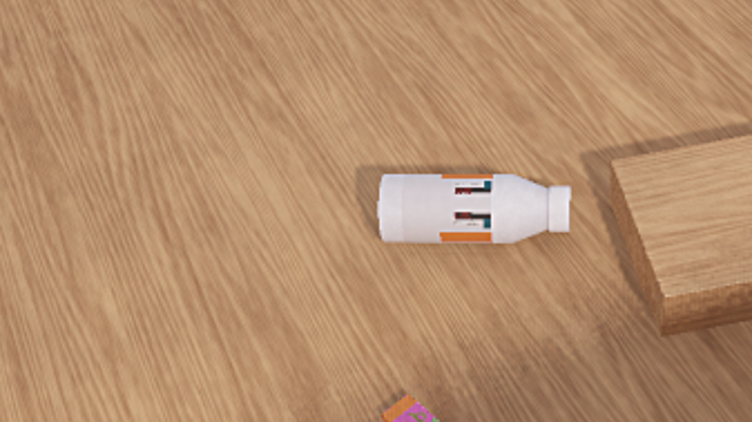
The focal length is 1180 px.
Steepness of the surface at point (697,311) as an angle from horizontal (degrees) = 90
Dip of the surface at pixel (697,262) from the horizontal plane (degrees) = 0
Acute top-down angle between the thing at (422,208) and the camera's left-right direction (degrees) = 8
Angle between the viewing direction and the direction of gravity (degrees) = 45
